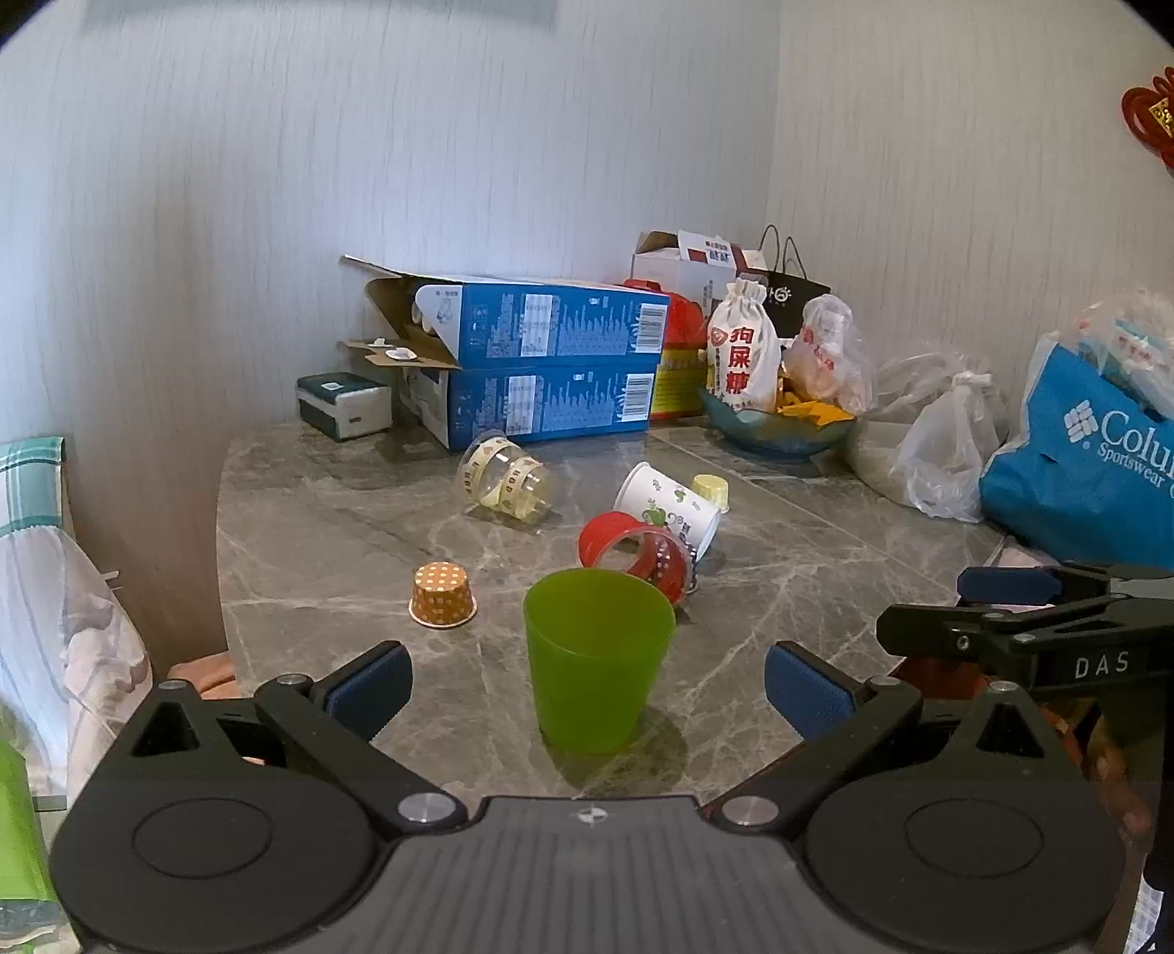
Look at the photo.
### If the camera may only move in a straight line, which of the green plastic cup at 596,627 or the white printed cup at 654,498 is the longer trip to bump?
The white printed cup

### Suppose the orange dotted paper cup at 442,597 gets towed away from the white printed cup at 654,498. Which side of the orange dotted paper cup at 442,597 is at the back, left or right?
Right

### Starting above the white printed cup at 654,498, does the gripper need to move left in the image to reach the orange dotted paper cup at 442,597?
Yes

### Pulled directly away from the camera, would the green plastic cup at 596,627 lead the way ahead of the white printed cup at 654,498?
No

